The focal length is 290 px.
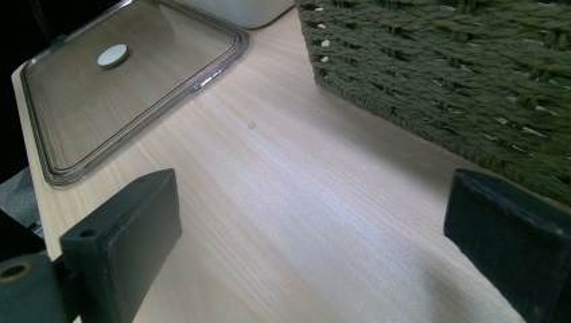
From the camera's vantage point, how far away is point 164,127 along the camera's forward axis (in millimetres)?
225

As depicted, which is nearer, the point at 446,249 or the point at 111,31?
the point at 446,249

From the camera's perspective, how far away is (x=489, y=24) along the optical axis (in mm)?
93

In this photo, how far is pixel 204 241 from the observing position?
0.510 feet

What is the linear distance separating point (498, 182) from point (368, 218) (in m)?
0.064

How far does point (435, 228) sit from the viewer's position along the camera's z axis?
12.5cm

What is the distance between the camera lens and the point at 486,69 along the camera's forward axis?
0.337 ft

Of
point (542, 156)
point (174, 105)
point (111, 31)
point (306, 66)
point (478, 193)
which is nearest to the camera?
point (478, 193)

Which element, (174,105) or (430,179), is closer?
(430,179)

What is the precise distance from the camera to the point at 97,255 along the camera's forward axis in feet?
0.192

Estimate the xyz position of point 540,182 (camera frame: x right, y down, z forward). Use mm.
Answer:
(102, 8, 115)

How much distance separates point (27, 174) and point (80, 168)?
164.2cm

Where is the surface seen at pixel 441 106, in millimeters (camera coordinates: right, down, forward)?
(70, -24, 130)

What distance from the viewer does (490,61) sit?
0.328 ft

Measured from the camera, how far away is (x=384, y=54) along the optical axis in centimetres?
13.4

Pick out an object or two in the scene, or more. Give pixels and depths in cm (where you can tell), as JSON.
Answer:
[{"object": "woven olive basket", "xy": [472, 74], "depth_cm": 10.8}, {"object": "clear lid", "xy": [169, 74]}]

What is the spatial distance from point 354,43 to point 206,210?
0.120 meters

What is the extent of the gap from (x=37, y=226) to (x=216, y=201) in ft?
4.672
